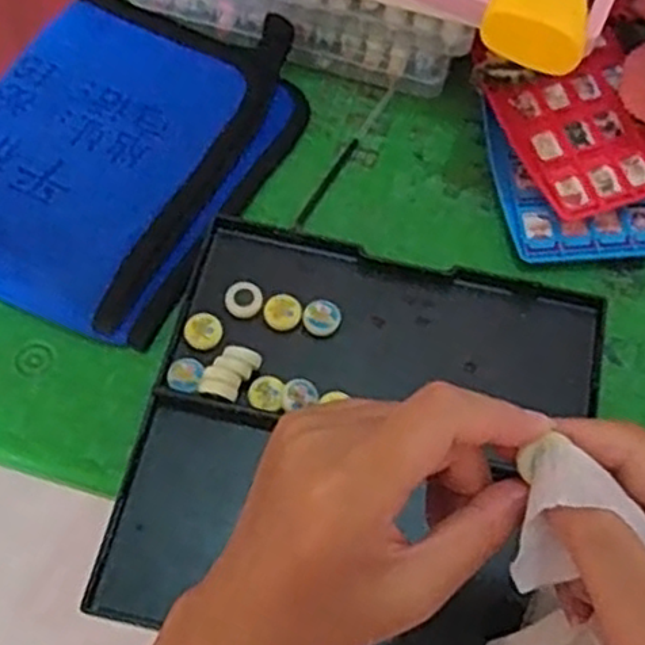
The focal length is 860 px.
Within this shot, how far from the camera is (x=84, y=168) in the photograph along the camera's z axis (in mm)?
452

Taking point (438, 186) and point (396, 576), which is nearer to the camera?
point (396, 576)

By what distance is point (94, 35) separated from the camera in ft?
1.621

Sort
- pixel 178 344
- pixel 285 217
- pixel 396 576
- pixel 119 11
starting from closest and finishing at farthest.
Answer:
pixel 396 576 → pixel 178 344 → pixel 285 217 → pixel 119 11

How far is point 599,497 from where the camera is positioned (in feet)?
0.775

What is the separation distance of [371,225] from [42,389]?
0.609 ft

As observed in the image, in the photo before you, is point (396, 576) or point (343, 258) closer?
point (396, 576)

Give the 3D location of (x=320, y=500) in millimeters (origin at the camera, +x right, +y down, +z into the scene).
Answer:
(-1, 49, 231)

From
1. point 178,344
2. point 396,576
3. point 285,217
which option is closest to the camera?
point 396,576

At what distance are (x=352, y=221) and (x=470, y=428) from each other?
0.782ft

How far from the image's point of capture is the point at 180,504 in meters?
0.379

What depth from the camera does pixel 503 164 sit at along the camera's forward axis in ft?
1.545

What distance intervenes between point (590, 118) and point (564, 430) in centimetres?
27.5

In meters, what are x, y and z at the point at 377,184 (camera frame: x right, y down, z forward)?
(0.030, -0.074, 0.470)

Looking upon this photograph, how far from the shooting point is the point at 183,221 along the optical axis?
1.428ft

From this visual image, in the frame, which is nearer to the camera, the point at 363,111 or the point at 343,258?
the point at 343,258

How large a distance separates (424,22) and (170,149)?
155 millimetres

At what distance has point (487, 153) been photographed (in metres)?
0.474

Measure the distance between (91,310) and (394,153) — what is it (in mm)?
188

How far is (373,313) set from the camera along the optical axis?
0.422 meters

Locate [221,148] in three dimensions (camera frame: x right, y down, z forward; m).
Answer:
(-0.053, -0.092, 0.459)

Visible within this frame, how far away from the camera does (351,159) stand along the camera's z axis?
1.564 ft

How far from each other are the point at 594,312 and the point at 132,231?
232 millimetres
